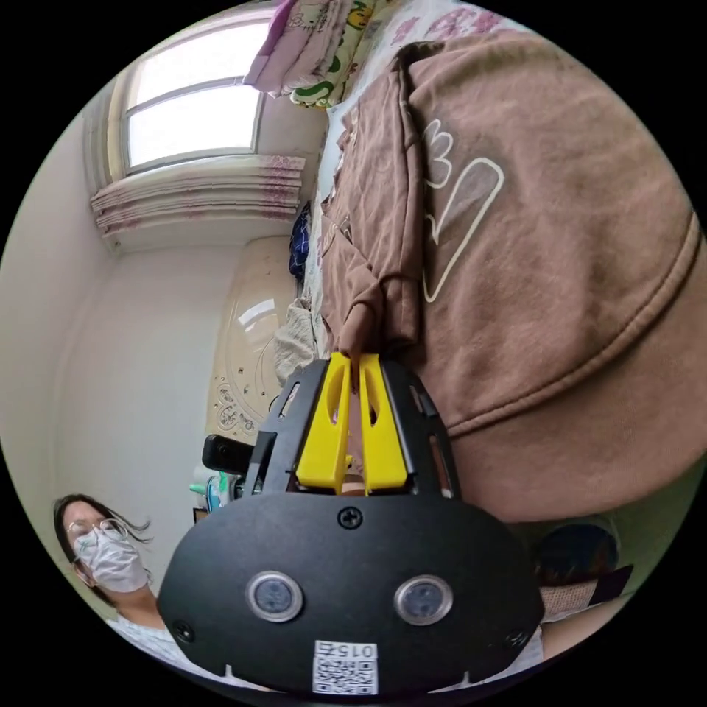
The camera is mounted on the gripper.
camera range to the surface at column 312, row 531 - 1.6 inches.
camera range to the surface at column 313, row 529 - 1.7 inches.
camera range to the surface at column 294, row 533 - 1.6 inches.
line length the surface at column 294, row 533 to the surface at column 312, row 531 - 0.2 inches.
